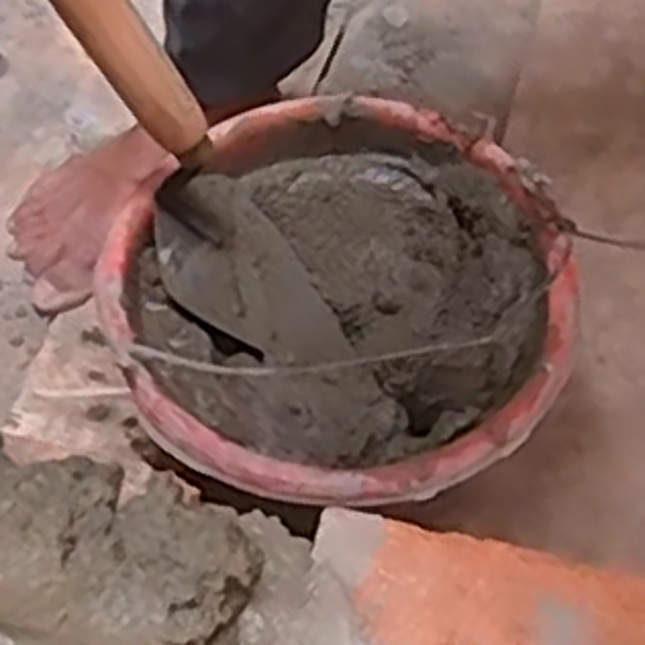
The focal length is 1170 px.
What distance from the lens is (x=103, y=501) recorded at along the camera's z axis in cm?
36.3

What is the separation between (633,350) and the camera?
76.5 cm

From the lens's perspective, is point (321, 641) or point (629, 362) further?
point (629, 362)

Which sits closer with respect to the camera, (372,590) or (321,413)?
(372,590)

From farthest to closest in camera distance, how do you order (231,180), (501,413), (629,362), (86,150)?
(86,150) → (629,362) → (231,180) → (501,413)

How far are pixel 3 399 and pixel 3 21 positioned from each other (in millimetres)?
347

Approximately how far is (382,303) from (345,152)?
0.304ft

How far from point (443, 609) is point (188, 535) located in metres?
0.084

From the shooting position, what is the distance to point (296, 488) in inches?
21.29

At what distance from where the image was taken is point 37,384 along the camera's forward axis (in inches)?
29.36

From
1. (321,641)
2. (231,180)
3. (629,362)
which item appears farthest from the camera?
(629,362)

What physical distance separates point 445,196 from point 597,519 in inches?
8.32

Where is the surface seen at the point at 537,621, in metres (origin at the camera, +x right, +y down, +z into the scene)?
(0.068, 0.093, 0.378)

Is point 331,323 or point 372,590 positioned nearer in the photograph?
point 372,590

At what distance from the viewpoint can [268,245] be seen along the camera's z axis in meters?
0.676

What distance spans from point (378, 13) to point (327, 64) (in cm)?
6.8

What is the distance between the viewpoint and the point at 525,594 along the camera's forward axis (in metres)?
0.382

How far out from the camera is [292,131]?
676 millimetres

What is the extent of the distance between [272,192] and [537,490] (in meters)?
0.241

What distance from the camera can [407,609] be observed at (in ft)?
1.242

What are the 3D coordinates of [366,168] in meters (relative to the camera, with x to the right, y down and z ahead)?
(0.026, -0.091, 0.685)

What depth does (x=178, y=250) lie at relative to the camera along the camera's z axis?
0.631 metres

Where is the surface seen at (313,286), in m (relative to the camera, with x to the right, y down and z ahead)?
(-0.005, -0.021, 0.684)
